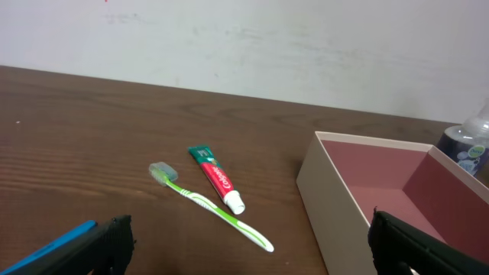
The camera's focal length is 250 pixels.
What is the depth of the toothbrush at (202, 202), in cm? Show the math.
Physical span: about 18.8 cm
Edge pixels: (150, 164), (267, 251)
Span in the image = sqrt((267 - 150)^2 + (251 - 164)^2) = 146 px
Depth = focal length * physical span / span in the image = 250 * 18.8 / 146 = 32.2 cm
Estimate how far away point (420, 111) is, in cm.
68.9
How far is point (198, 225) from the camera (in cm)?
28.3
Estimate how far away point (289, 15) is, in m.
0.524
